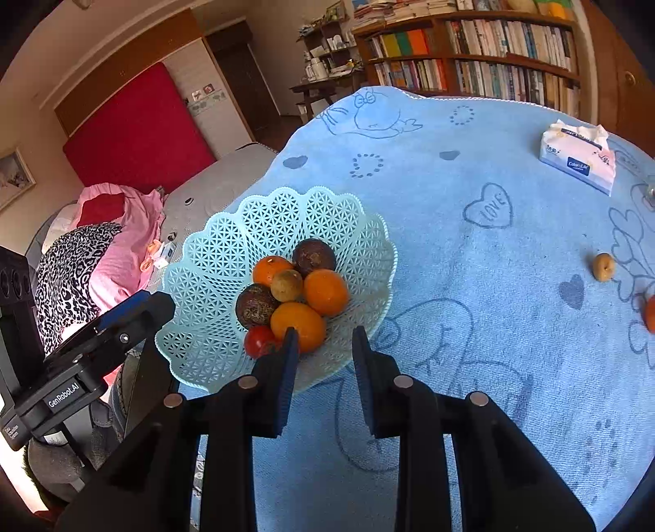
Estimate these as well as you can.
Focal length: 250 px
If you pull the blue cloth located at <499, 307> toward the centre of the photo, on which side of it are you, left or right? left
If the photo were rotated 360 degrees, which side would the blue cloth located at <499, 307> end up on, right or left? right
